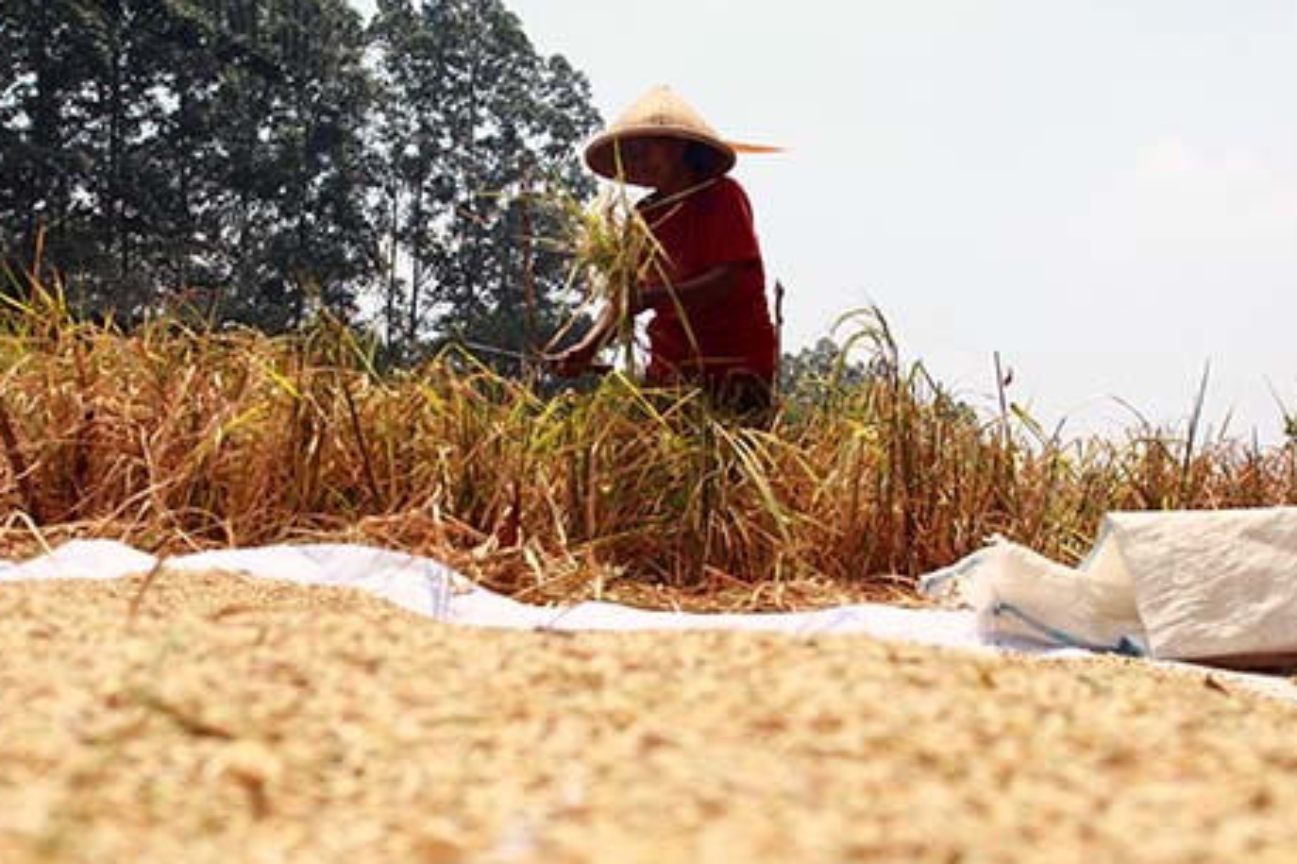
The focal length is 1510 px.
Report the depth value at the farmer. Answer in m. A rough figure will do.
Roughly 3.1m
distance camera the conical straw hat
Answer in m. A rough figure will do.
Roughly 3.1m
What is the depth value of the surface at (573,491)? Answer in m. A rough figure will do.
Roughly 2.6m
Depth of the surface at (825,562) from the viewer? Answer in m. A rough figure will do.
Roughly 2.6m
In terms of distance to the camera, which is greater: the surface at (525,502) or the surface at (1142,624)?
The surface at (525,502)
